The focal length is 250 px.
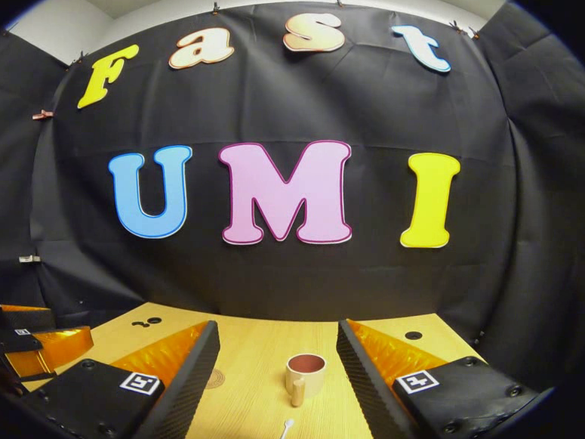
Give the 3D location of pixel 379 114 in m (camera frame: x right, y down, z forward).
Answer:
(0.247, -0.329, 0.588)

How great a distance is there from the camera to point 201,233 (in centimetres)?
66.5

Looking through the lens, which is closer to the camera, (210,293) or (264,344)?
(264,344)

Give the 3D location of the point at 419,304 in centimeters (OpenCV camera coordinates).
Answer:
(42.1, 31.3, 67.5)

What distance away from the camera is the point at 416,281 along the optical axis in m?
0.660

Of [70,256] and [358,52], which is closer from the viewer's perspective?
[358,52]

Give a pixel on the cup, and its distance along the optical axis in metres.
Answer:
[306,375], 0.348 metres

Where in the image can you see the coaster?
(215, 378)

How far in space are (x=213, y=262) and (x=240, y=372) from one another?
37.2cm

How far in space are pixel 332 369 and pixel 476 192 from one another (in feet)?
2.296

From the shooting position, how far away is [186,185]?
0.632 m

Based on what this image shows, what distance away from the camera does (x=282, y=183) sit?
2.052 ft

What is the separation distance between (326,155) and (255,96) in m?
0.273

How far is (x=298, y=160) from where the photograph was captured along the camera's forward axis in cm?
61.6

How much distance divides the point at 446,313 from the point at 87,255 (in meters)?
1.342

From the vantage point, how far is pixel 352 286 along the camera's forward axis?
0.678 m

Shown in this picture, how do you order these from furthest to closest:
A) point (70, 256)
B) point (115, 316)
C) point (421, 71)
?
point (115, 316)
point (70, 256)
point (421, 71)

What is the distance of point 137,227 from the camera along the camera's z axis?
0.652 metres

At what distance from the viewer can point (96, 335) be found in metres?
0.484
